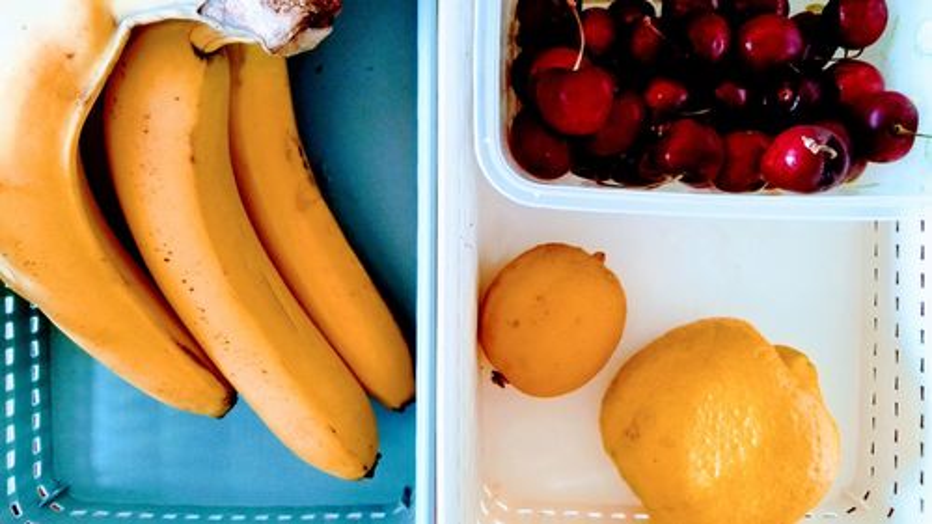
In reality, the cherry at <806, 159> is 1 inch wide.
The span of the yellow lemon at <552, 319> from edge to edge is 2 inches.
